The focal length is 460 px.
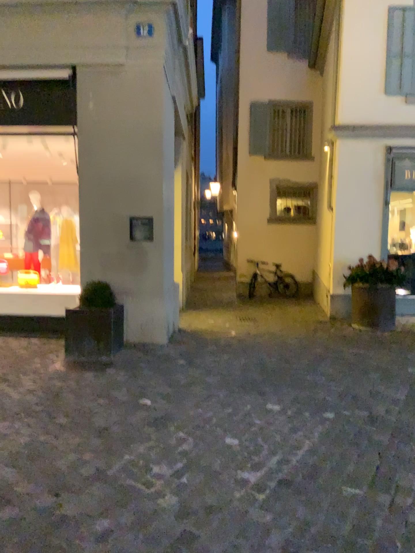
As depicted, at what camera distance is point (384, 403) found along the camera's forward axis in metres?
3.59

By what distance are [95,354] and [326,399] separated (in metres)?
2.39

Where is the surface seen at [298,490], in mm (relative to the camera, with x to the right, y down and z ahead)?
(451, 1082, 2264)

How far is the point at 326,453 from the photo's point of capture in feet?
8.79

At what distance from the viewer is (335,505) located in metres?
2.15

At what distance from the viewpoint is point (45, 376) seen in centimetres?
408

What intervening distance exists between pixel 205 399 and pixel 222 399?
14cm

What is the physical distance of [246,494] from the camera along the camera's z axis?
2.21m

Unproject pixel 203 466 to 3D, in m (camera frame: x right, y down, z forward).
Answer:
(-0.02, 1.06, 2.47)

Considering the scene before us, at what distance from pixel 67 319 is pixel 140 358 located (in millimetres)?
934

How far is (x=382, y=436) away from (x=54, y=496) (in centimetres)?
202

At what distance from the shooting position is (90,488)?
227 cm

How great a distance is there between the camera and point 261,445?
9.07 ft

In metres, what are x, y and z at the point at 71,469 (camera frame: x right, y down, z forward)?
(-0.72, 1.06, 2.46)

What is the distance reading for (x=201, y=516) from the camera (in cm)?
204

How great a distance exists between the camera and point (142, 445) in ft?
8.98
